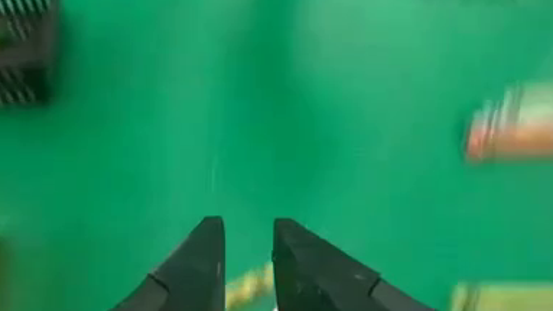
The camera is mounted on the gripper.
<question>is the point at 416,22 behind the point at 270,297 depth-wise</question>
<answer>yes</answer>
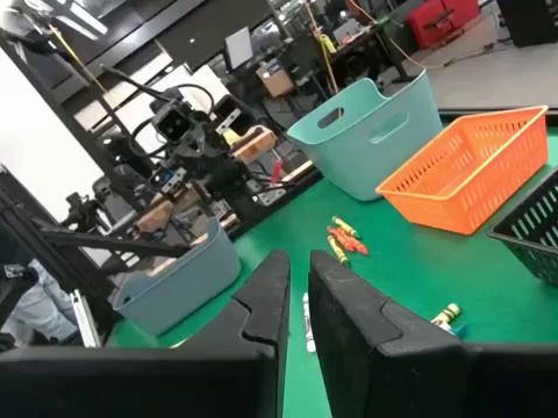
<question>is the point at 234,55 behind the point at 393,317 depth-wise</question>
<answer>yes</answer>
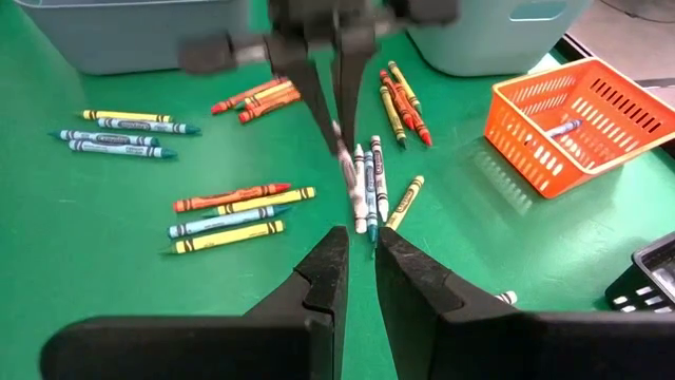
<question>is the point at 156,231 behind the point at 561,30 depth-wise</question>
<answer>no</answer>
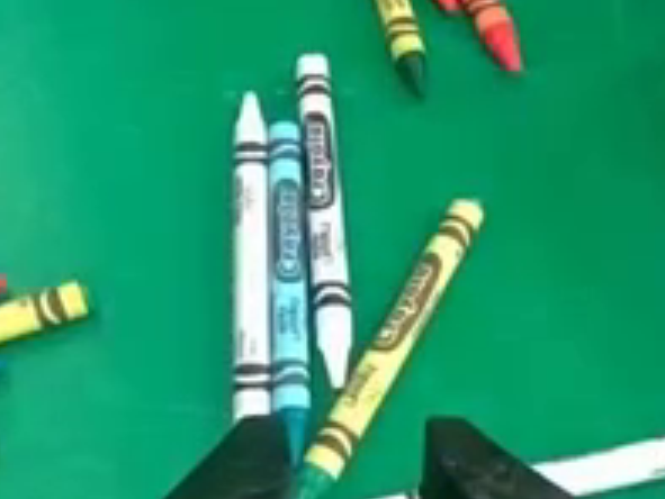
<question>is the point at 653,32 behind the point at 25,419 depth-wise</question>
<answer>yes</answer>
